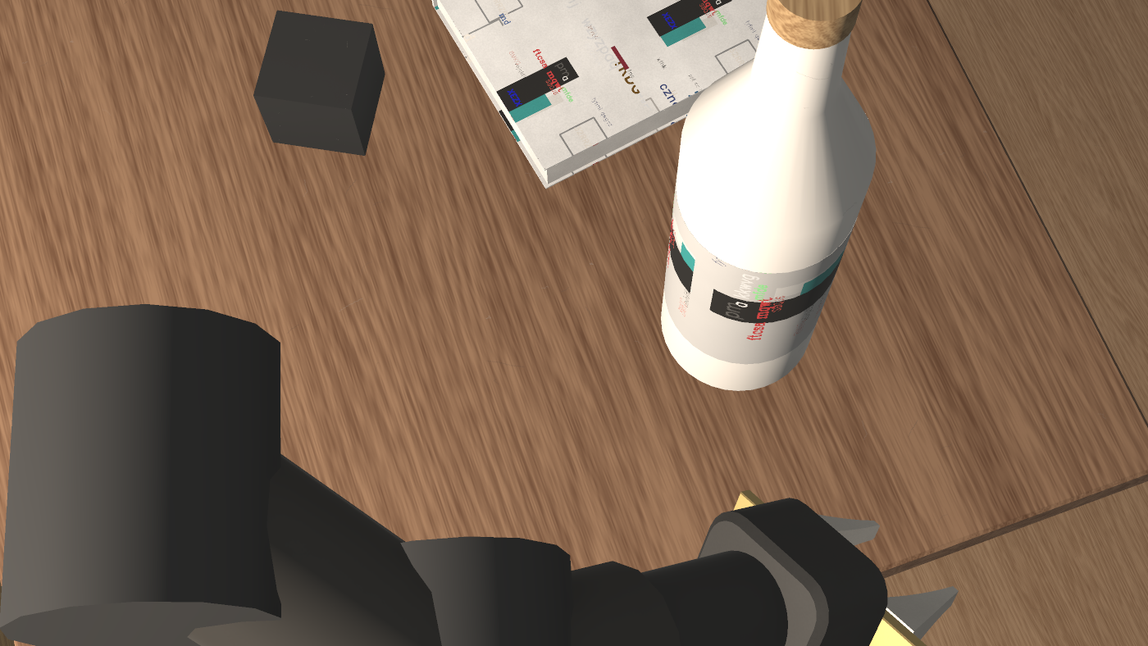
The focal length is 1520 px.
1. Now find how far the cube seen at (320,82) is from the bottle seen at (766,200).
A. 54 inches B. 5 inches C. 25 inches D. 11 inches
D.
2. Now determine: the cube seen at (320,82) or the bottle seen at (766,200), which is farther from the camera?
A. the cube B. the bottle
A.
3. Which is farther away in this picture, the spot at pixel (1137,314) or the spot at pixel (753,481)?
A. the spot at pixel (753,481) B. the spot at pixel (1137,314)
B.
